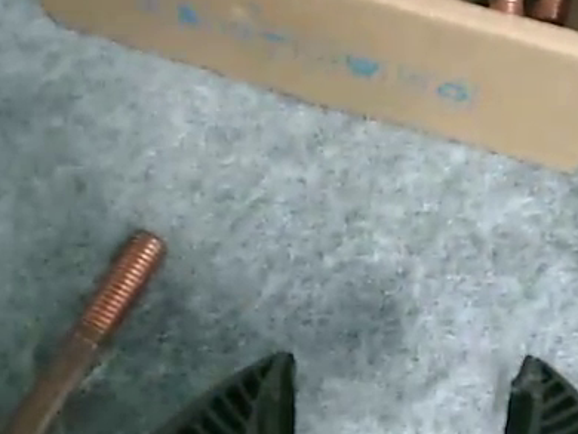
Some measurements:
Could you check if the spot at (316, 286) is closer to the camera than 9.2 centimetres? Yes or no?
No
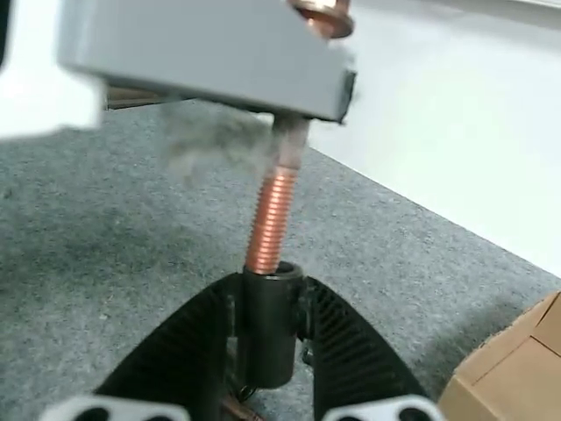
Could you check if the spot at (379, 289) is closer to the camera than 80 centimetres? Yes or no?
Yes
